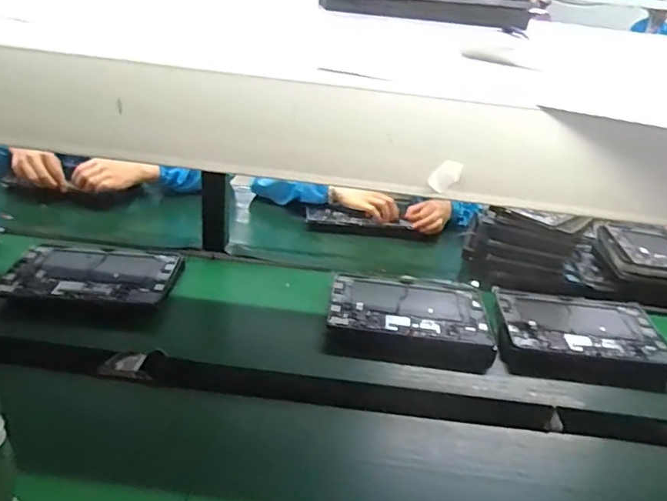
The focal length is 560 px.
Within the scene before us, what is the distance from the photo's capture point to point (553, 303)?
0.969 m

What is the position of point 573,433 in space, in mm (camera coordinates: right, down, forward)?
(312, 238, 728)

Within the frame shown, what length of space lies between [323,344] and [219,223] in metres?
0.328

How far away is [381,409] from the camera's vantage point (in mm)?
761

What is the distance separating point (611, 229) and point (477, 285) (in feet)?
1.091

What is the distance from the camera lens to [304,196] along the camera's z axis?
1.285 meters

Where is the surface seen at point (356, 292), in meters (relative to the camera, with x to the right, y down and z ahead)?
(0.038, 0.071, 0.933)

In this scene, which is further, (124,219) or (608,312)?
(124,219)

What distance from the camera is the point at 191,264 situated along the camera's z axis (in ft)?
3.252

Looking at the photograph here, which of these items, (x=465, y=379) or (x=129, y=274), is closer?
(x=465, y=379)

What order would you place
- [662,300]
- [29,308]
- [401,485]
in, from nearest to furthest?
[401,485]
[29,308]
[662,300]

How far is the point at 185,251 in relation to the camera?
1013 mm

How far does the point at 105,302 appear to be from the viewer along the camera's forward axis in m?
0.839

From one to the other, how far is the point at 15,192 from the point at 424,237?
87.1cm

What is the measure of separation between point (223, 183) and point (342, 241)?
299 millimetres

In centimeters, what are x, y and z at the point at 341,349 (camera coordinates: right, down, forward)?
(1.2, 15.3, 85.7)

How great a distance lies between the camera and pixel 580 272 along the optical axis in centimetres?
104.7

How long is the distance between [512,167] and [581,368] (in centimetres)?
67.9

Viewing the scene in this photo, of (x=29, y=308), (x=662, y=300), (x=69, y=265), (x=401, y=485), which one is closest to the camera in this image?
(x=401, y=485)

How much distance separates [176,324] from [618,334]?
70.1 centimetres

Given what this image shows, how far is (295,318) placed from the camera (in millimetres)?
855

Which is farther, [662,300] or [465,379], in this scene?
[662,300]

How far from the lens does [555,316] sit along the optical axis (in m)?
0.932
